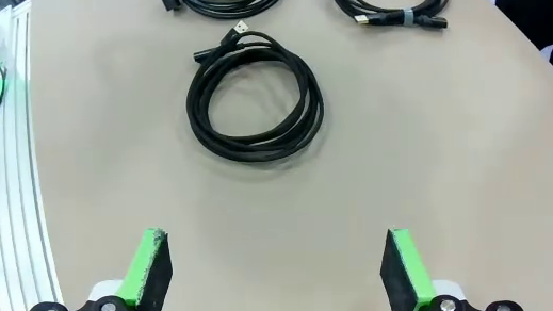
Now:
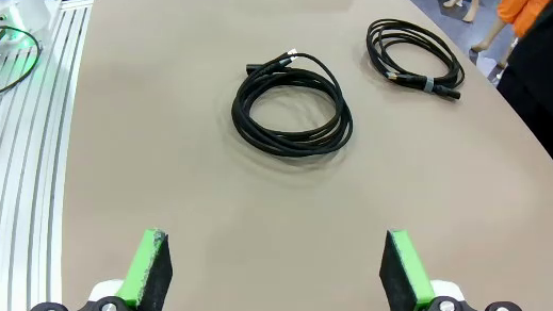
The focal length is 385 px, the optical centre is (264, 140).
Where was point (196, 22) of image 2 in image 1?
[135, 9]
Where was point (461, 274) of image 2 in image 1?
[467, 256]
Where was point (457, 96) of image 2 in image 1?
[444, 24]
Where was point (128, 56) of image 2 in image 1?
[75, 76]
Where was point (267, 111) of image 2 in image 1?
[228, 104]
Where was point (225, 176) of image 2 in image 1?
[197, 199]
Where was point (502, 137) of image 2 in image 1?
[503, 65]
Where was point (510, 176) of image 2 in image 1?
[517, 115]
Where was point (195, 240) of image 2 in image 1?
[183, 280]
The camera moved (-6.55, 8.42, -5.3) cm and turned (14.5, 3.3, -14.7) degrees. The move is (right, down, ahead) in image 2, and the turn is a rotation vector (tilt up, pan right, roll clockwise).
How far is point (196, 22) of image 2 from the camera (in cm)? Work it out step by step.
Same point in image 1: (135, 9)
Lens distortion: too large to triangulate
Estimated depth ~ 56.4 cm
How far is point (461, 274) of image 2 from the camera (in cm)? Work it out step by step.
Same point in image 1: (467, 256)
Lens distortion: too large to triangulate
Estimated depth ~ 31.3 cm
